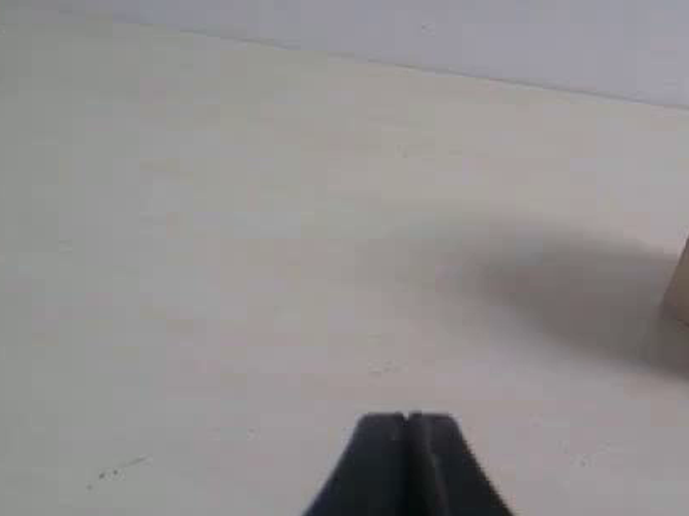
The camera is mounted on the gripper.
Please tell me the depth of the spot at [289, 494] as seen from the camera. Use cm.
31.9 cm

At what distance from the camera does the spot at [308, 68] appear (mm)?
640 mm

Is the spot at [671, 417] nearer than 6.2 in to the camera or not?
no

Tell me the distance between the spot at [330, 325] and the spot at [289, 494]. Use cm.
10.1 cm

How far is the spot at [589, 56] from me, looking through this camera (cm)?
63.2 cm

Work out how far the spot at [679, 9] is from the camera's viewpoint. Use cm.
59.9 cm

